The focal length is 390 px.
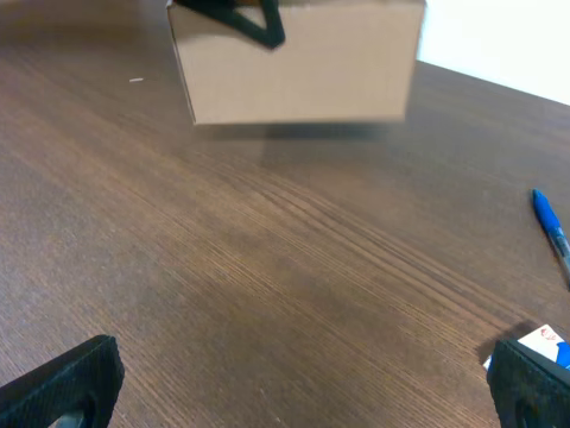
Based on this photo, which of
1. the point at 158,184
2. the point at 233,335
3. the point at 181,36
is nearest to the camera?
the point at 233,335

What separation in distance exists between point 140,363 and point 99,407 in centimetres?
16.9

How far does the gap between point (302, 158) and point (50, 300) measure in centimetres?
25.2

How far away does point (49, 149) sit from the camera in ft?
1.36

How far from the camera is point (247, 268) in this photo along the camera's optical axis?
11.75 inches

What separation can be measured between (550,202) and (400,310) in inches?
8.26

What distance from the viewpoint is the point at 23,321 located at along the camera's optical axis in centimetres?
26.5

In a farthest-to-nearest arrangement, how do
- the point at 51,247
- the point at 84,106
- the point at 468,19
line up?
the point at 468,19, the point at 84,106, the point at 51,247

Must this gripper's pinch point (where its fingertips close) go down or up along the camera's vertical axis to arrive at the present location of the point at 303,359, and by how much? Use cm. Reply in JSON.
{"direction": "down", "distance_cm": 5.8}

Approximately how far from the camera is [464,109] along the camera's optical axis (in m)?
0.49

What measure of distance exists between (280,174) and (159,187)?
0.379ft

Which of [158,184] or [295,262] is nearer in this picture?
[295,262]

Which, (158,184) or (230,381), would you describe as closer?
(230,381)

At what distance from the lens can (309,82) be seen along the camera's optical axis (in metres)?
0.32

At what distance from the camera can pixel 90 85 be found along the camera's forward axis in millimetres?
527

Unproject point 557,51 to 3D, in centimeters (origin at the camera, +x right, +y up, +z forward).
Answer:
(36.0, 21.4, 48.4)

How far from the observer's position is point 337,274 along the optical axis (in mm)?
293

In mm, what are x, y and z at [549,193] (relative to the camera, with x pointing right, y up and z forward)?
(263, 21, 366)

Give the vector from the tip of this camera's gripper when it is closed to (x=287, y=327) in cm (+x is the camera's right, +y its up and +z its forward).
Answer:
(-0.3, -4.2, 16.5)

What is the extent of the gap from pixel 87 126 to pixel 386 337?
0.39 meters

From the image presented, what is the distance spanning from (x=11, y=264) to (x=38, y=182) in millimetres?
103

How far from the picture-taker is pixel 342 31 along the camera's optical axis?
289mm

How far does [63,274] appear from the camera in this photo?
0.965ft

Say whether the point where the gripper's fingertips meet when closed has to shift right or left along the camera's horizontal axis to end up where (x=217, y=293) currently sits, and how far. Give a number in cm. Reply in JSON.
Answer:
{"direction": "left", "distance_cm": 5.3}

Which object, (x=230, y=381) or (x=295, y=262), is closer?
(x=230, y=381)

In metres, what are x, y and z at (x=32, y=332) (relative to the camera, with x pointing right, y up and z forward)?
(-0.164, -0.077, 0.259)

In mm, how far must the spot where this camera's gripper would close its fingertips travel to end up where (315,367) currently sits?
158
